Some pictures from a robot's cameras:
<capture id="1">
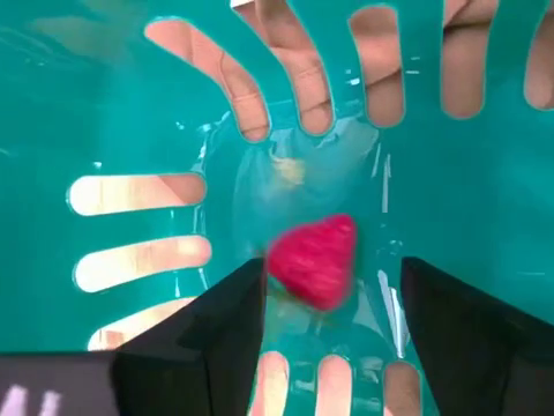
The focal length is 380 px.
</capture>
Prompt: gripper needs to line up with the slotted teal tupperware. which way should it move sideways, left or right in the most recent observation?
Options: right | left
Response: right

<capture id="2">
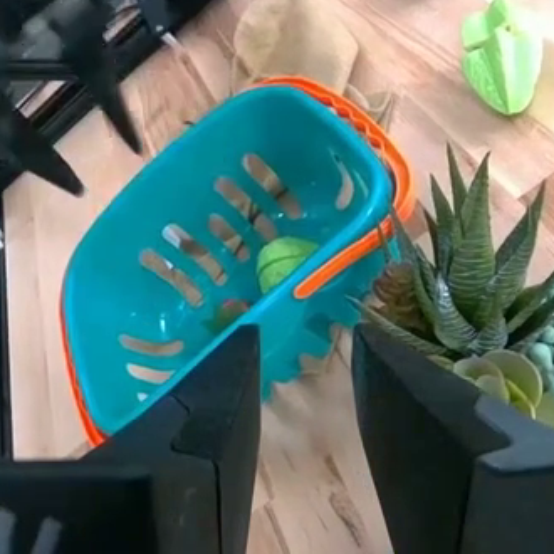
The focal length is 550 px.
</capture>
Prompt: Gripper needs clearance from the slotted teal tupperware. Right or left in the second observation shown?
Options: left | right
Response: right

